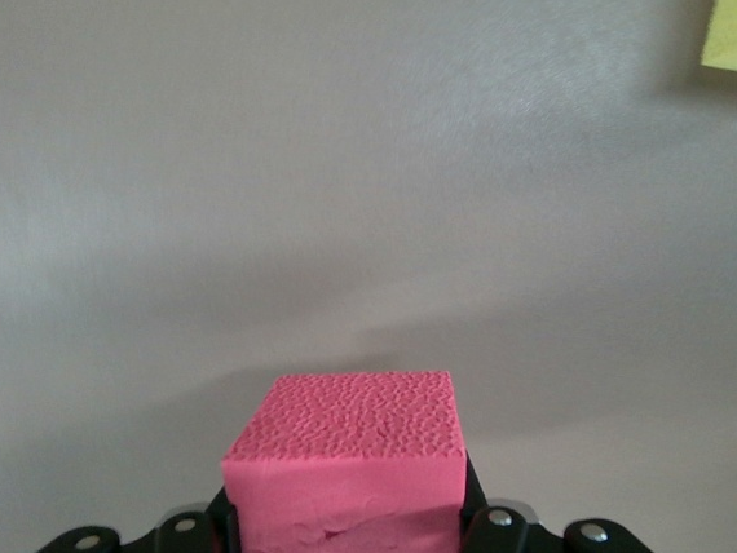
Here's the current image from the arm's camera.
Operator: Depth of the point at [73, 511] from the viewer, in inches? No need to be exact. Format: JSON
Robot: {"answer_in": 9}
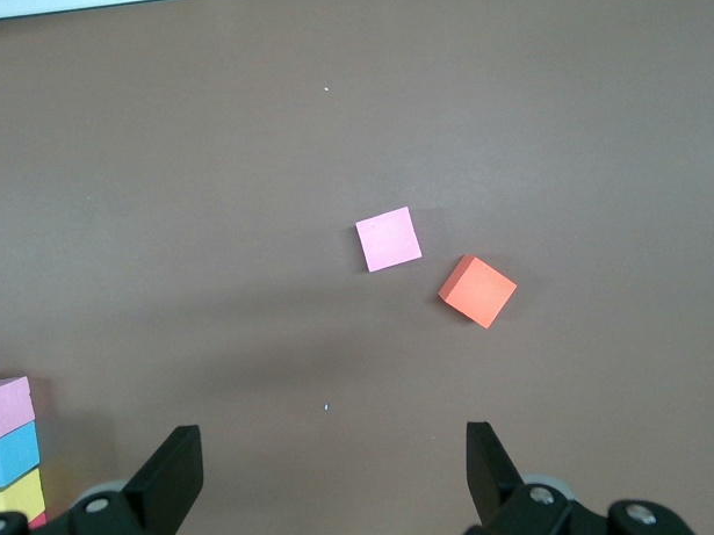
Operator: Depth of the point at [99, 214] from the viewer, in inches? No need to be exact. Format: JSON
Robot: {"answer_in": 23}
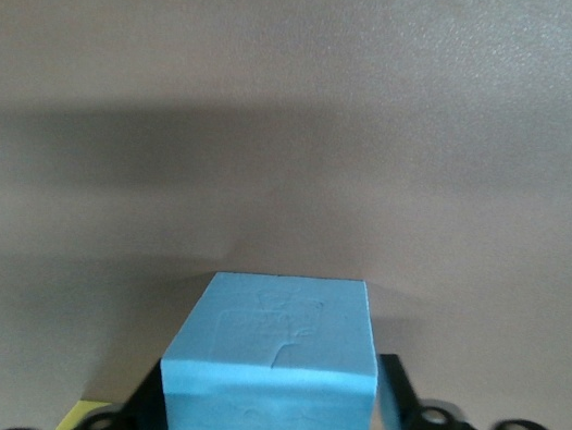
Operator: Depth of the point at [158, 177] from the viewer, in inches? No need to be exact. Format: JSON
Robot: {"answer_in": 6}
